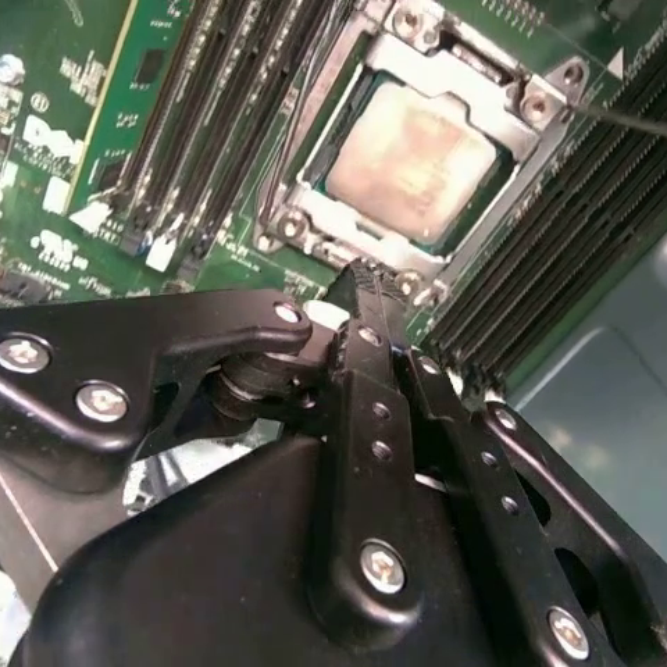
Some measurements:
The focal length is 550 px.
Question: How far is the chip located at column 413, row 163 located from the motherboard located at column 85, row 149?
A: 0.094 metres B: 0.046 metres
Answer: A: 0.094 metres

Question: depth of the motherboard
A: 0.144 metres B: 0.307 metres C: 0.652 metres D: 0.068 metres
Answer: A: 0.144 metres

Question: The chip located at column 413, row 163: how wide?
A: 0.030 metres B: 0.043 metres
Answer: B: 0.043 metres

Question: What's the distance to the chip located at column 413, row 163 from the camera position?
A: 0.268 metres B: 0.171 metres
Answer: B: 0.171 metres

